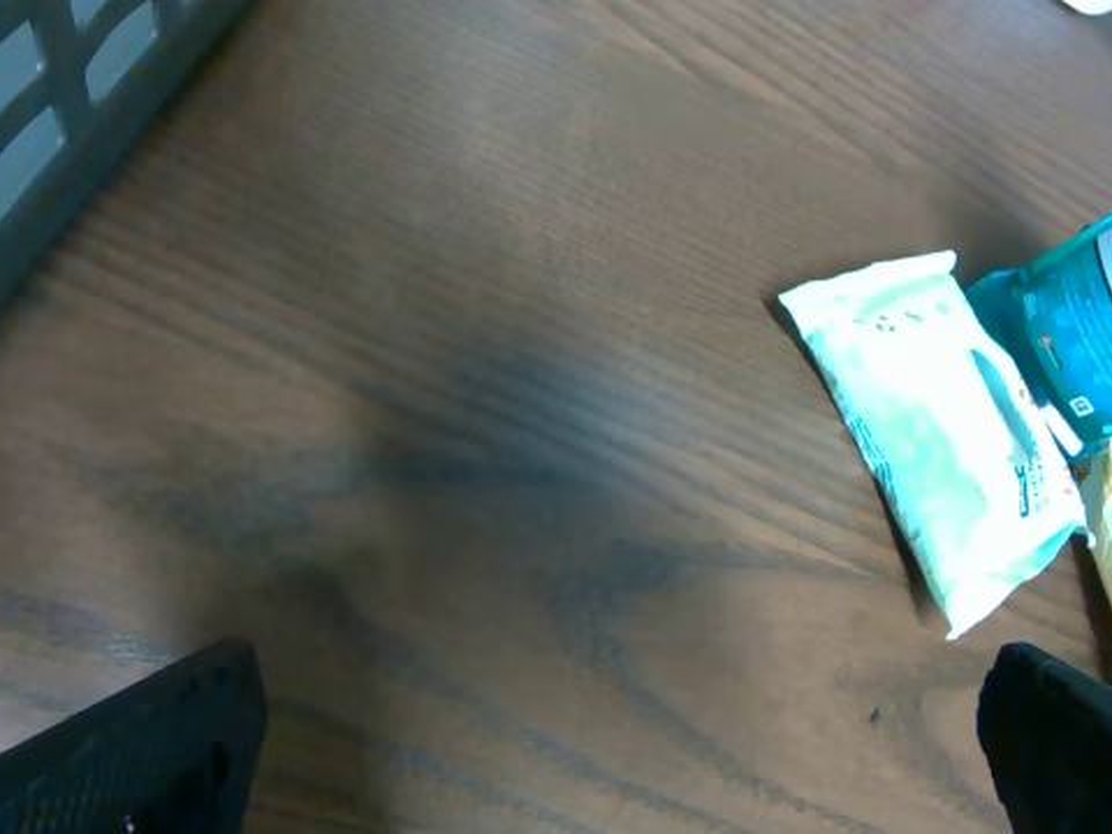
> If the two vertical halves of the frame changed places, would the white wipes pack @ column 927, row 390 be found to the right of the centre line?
no
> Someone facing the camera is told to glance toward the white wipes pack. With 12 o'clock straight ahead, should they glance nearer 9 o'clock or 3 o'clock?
9 o'clock
